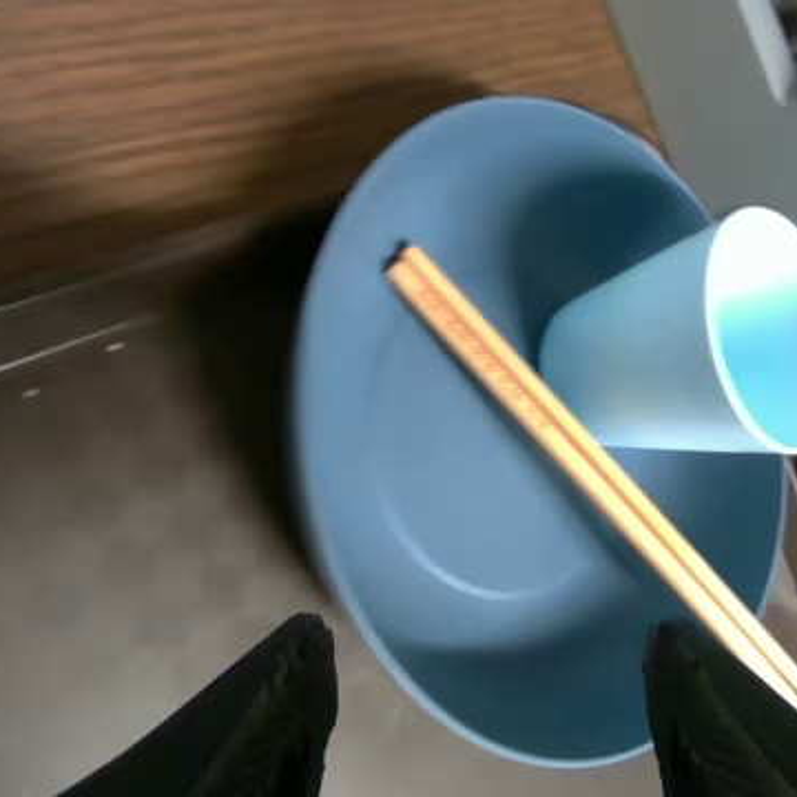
Say whether the arm needs to shift left or right to align with the light blue cup near (x=696, y=350). right
What is the projected distance from the fingertips to the light blue cup near (x=696, y=350) along the approach direction (mm)? 116 mm
